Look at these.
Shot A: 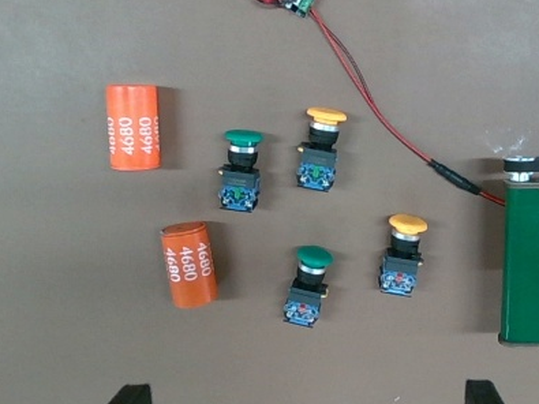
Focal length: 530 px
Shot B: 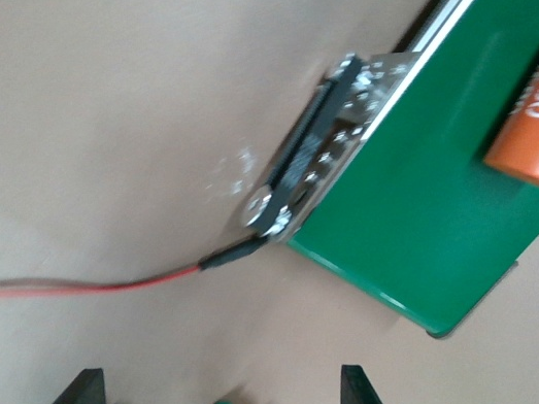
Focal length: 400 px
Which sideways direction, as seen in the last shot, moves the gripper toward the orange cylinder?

right

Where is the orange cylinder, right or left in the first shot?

left

